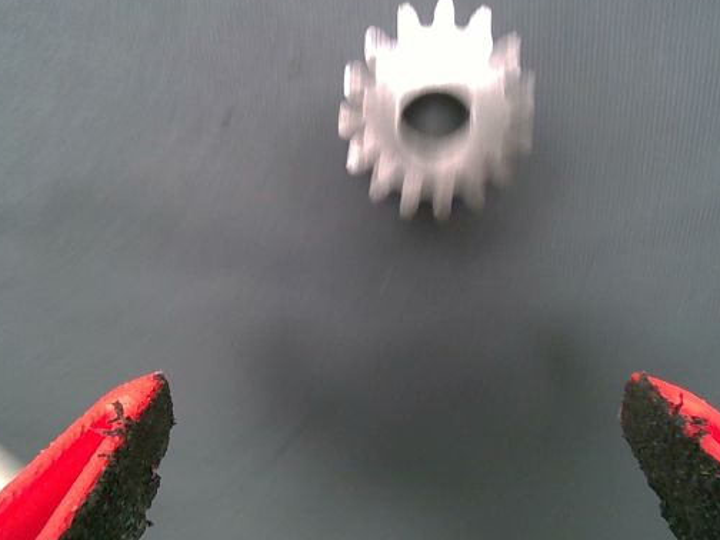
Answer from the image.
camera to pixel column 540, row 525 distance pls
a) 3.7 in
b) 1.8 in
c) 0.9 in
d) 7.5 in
d
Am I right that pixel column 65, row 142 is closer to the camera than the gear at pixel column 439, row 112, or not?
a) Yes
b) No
b
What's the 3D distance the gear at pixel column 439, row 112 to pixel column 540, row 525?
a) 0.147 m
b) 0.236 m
a
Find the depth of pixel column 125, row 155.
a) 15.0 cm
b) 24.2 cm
a
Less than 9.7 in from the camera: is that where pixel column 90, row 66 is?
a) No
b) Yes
b
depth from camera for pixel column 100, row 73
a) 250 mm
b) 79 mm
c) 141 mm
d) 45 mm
c
